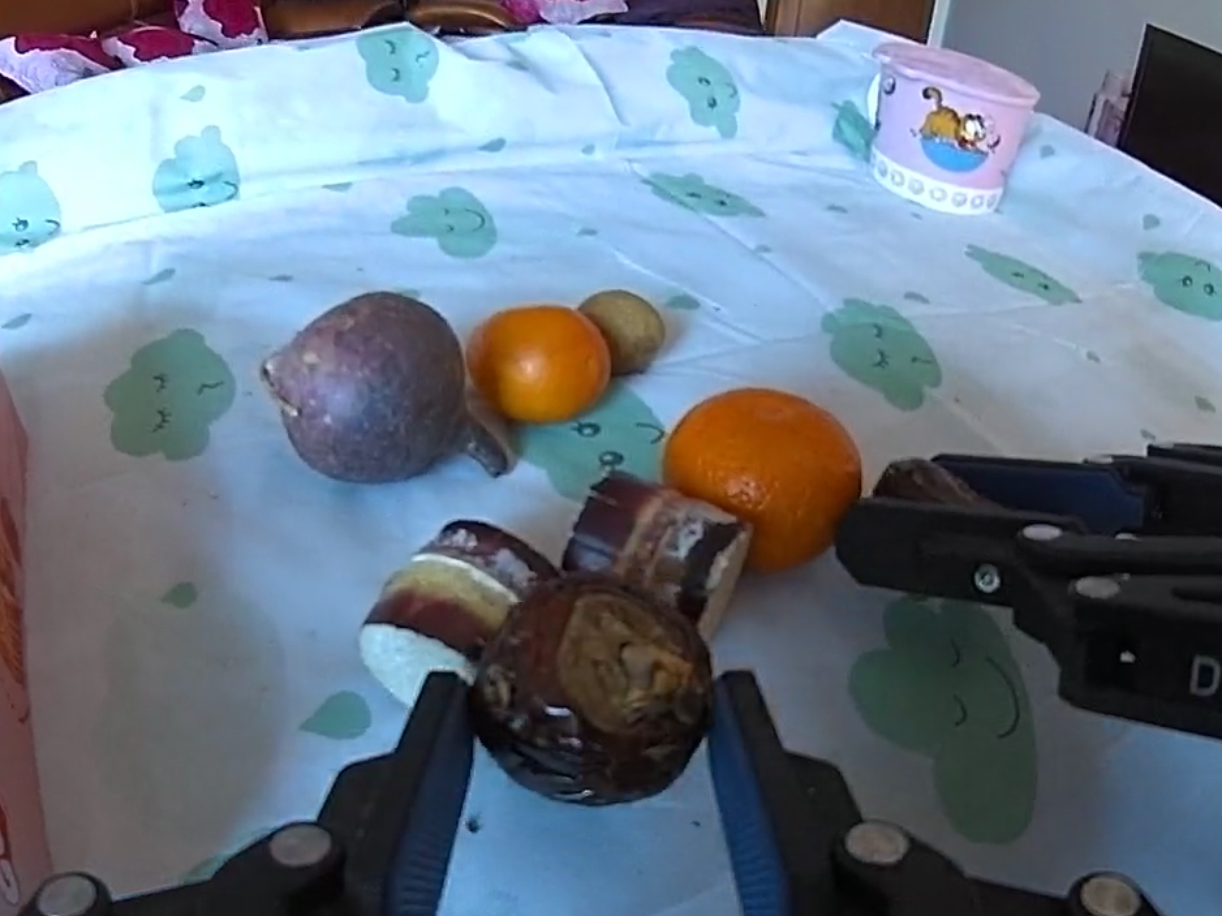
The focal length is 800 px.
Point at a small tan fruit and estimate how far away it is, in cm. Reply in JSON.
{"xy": [628, 321], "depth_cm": 23.3}
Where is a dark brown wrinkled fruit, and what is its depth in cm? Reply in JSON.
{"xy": [593, 692], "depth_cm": 10.9}
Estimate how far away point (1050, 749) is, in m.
0.15
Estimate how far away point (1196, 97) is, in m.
1.30
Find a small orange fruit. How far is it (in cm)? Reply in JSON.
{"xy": [542, 362], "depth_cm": 20.8}
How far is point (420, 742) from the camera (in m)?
0.10
